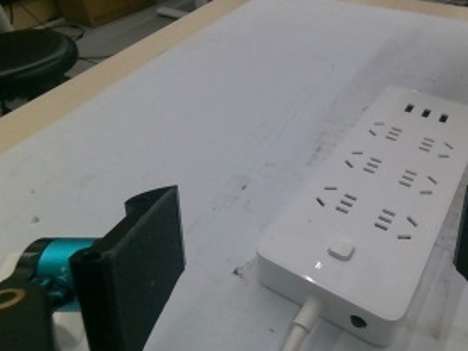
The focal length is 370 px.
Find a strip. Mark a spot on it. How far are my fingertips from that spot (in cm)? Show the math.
Where the fingertips would meet: pixel (318, 227), depth ≈ 11.4 cm
Strip: pixel (372, 204), depth ≈ 22.7 cm
Forward = object depth − fingertip depth = 22.7 − 11.4 = 11.3 cm
Right of the fingertips ≈ 4.3 cm
Down from the fingertips ≈ -0.7 cm
Straight-line distance = √(forward² + right² + down²) = √(11.3² + 4.3² + (-0.7)²) = 12.1 cm
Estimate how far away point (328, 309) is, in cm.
19.6
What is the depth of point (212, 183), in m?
0.284
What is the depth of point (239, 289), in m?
0.220
